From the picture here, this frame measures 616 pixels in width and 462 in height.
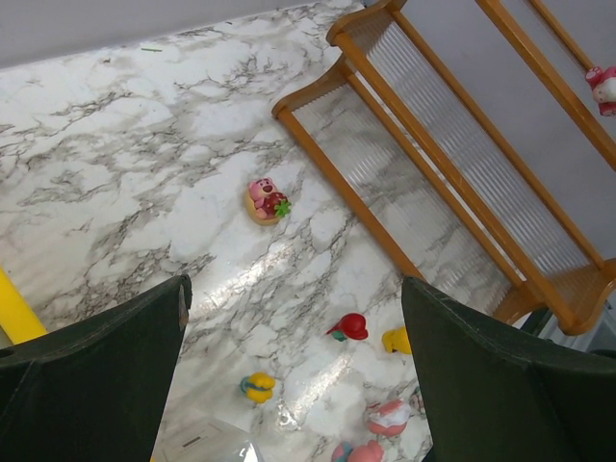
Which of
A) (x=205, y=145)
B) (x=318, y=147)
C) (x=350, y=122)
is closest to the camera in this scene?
(x=205, y=145)

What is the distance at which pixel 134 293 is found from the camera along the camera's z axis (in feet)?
1.410

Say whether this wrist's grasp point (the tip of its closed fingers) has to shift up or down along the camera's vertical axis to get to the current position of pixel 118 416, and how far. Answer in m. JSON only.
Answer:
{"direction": "down", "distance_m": 0.027}

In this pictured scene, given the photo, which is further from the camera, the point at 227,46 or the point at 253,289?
the point at 227,46

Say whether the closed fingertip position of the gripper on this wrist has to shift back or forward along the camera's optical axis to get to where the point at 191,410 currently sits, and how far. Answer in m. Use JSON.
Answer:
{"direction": "forward", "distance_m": 0.264}

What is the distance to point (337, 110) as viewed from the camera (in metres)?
0.647

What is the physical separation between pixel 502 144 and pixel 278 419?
48.0 cm

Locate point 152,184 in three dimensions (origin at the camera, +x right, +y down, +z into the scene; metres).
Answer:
(-0.202, -0.066, 0.480)

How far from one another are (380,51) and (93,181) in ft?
1.563

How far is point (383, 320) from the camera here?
0.547 meters

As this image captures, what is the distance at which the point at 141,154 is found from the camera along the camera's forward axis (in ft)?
1.596

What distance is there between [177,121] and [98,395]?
499mm

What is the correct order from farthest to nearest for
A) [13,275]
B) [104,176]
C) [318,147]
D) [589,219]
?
[589,219]
[318,147]
[104,176]
[13,275]

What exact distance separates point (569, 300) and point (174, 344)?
54.3cm

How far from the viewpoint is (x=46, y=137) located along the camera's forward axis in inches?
17.63

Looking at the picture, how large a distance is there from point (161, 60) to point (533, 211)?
2.222ft

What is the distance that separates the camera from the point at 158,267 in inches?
17.69

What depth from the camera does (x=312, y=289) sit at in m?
0.519

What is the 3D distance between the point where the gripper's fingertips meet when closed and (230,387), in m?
0.339

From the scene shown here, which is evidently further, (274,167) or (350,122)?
(350,122)

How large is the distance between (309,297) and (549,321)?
1.583 ft

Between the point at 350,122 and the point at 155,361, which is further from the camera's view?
the point at 350,122

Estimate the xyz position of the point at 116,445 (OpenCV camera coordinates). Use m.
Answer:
(-0.048, 0.052, 0.093)

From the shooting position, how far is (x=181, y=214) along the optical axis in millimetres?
482

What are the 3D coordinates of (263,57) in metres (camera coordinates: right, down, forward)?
(-0.079, -0.297, 0.624)

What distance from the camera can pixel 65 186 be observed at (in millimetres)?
438

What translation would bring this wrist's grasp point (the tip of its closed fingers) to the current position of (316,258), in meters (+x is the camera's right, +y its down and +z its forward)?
(0.014, 0.014, 0.388)
